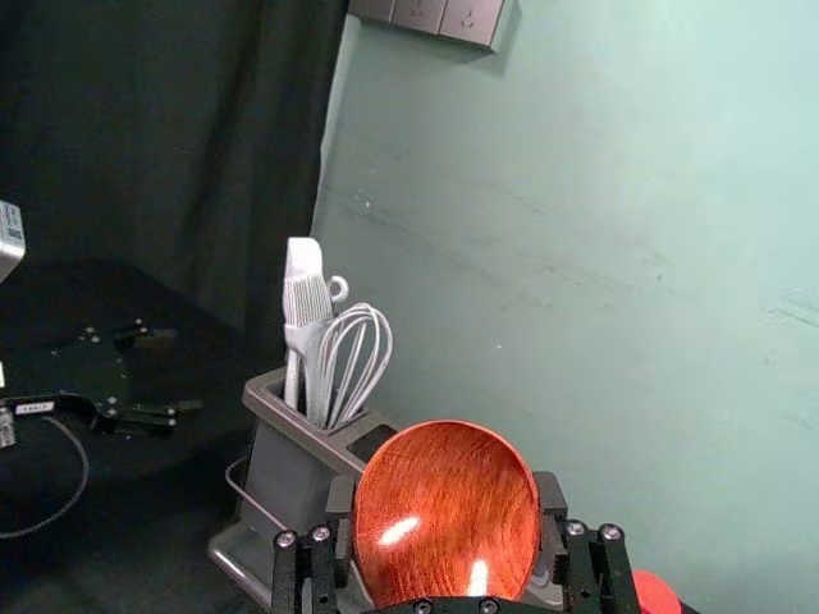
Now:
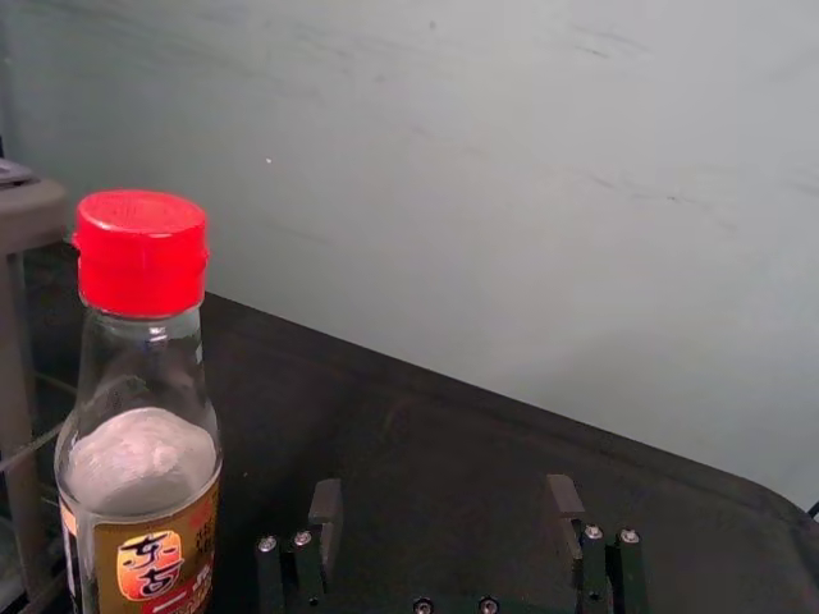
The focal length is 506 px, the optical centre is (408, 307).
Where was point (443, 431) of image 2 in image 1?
out of view
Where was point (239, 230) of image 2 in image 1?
[462, 393]
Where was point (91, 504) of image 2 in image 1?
out of view
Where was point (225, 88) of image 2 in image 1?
[477, 291]
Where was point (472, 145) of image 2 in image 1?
[681, 369]
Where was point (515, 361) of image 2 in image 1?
[694, 555]
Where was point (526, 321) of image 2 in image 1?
[711, 523]
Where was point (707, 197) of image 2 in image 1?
out of view
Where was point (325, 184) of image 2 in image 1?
[544, 374]
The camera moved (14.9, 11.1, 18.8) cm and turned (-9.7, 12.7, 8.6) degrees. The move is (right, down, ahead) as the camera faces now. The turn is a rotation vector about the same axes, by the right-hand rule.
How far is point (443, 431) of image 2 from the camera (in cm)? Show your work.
Match in image 1: out of view, so can't triangulate
Depth: about 34.1 cm
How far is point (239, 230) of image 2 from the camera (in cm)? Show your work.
Match in image 1: (462, 393)
Lens distortion: small
Without the rotation = (462, 393) rotated by (9.7, -12.7, -8.6) degrees = (355, 306)
Shift in x = 355 - 239 = 116 px
Pixels from centre = 355 - 408 = -53 px
Depth = (focal length * move right - pixels from centre * move ahead) / shift = (506 * 14.9 - (-53) * 18.8) / 116 = (7539.4 - (-996.4)) / 116 = 8535.8 / 116 = 73.6 cm
